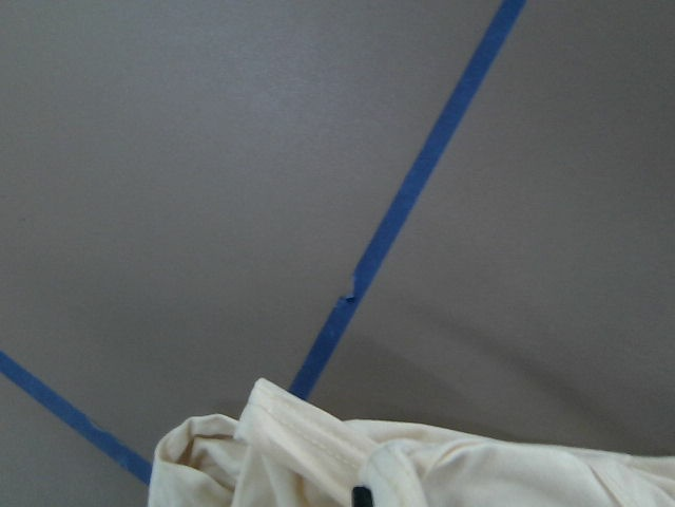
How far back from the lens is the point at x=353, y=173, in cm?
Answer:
It's about 23.4 cm away.
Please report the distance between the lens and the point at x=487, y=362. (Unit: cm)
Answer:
Somewhere near 21.5 cm.
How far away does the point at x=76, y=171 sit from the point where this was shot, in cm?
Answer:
I'd estimate 26.8 cm.
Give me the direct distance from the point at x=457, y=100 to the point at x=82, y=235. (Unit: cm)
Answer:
About 20.7 cm, straight-line.
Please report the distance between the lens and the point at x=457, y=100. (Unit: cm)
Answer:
Roughly 23.0 cm.
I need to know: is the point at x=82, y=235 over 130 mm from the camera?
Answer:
yes
